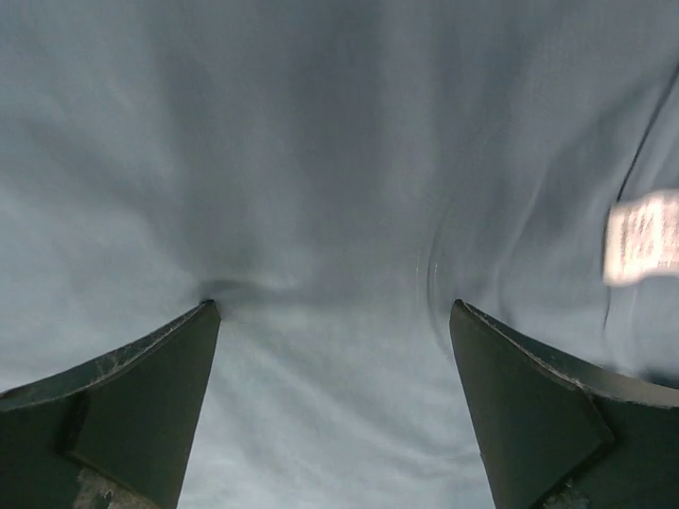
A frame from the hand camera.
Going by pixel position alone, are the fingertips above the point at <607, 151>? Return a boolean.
false
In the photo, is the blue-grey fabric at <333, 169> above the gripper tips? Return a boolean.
true
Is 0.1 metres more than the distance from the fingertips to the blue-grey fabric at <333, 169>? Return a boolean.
true
